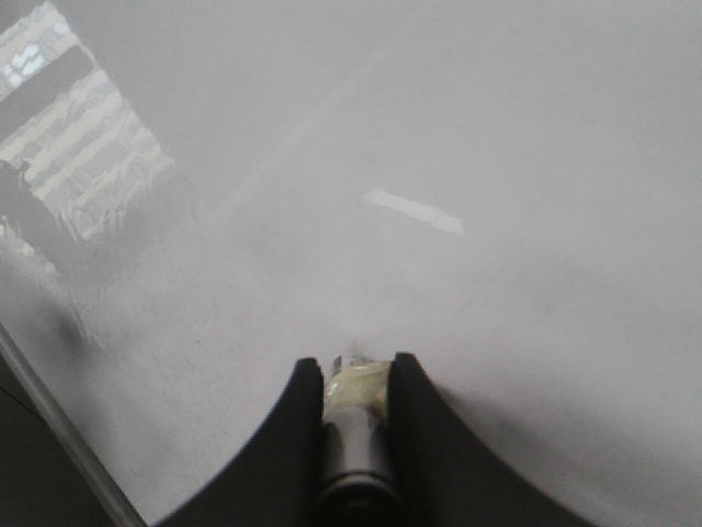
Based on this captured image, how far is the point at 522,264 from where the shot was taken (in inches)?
7.06

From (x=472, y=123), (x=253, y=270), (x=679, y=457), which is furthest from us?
(x=253, y=270)

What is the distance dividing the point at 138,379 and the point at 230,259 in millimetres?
119

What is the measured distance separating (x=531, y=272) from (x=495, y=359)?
0.03m

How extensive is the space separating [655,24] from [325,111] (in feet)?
0.40

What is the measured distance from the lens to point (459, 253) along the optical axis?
0.19m

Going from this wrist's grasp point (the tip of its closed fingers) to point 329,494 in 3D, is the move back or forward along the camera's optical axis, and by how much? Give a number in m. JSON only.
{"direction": "back", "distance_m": 0.035}

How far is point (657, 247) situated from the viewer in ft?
0.51

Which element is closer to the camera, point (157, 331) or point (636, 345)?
point (636, 345)

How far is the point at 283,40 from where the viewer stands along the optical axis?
0.792 ft

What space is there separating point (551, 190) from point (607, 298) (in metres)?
0.04

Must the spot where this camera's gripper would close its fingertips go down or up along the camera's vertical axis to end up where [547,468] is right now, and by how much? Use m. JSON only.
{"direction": "down", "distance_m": 0.038}

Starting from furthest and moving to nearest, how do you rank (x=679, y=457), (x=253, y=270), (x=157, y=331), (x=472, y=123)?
(x=157, y=331) → (x=253, y=270) → (x=472, y=123) → (x=679, y=457)

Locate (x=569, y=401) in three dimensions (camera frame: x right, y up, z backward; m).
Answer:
(0.068, -0.047, -0.171)

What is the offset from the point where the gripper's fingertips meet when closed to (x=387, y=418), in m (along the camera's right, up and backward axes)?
(0.006, 0.000, 0.014)

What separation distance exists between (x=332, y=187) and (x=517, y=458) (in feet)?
0.40

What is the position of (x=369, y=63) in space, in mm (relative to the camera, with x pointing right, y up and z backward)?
(5, 75, -213)

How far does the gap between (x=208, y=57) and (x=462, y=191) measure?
16.1 centimetres

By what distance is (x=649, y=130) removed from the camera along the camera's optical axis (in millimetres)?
156

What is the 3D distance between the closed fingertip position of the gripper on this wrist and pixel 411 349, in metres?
0.09

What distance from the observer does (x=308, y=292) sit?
0.23m

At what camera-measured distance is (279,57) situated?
24.3 cm

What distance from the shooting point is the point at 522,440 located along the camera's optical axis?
0.591ft

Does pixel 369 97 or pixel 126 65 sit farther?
pixel 126 65

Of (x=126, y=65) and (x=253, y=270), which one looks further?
(x=126, y=65)

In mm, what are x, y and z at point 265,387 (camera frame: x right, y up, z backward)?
(-41, -62, -249)

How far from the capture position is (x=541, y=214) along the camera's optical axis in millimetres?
174
